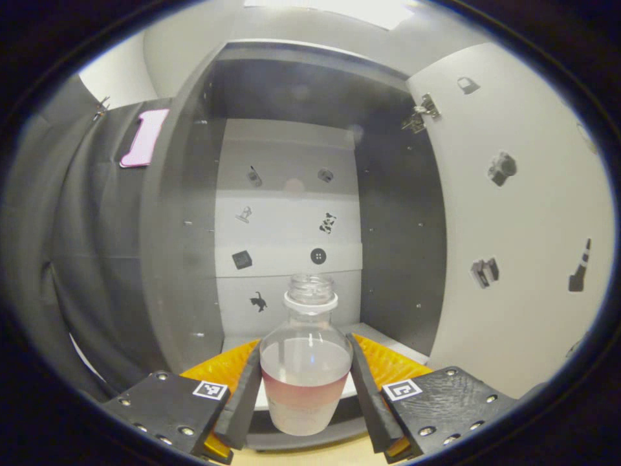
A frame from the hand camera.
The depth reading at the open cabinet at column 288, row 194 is 506 mm.
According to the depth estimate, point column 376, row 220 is 486 mm from the camera.
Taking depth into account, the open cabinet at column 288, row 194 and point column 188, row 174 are 299 mm apart.
